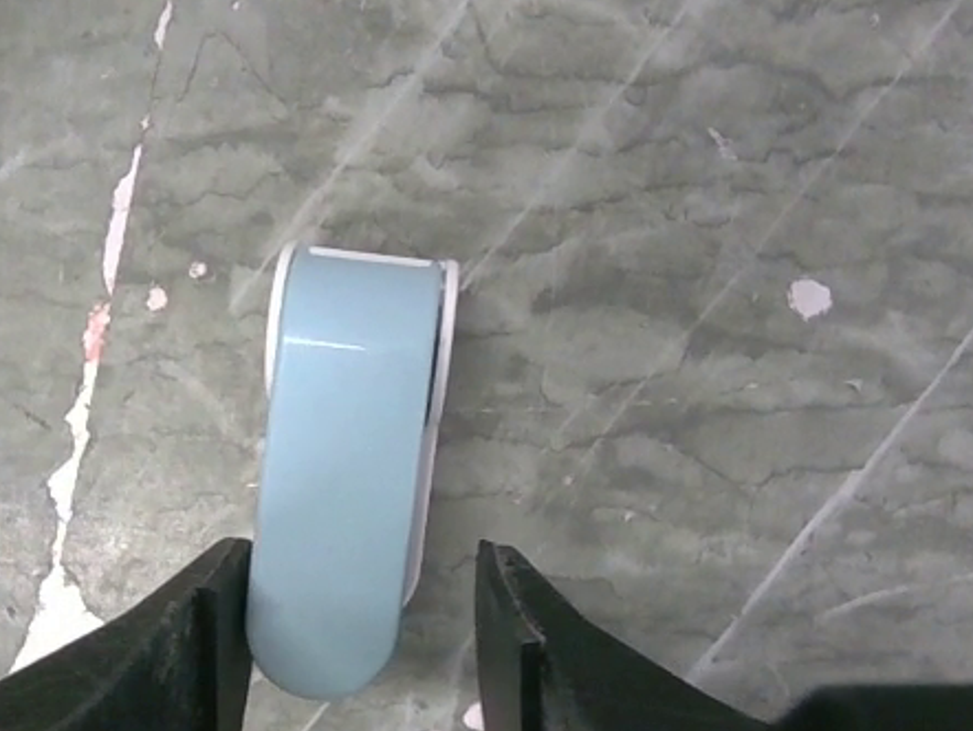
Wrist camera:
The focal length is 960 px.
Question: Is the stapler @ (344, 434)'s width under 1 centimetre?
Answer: No

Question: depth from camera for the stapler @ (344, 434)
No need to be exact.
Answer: 5 inches

